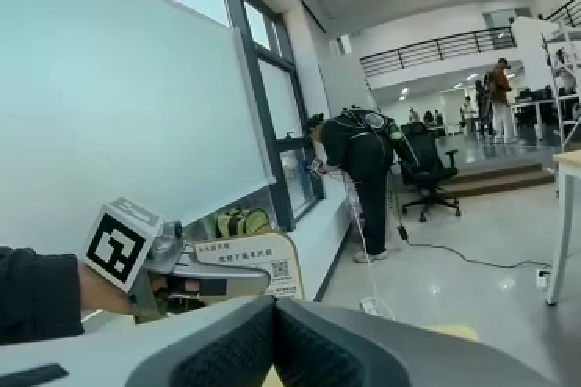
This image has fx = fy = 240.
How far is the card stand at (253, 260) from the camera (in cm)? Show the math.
Actual size ≈ 12.2 cm
Edge pixels: (193, 252), (297, 266)
Size in the image = √((297 − 193)² + (266 − 252)²) = 105 px
Distance = focal length × actual size ÷ size in the image = 240 × 12.2 ÷ 105 = 27.9 cm
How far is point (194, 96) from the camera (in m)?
1.221
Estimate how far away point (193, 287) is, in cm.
22.1
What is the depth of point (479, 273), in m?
1.169
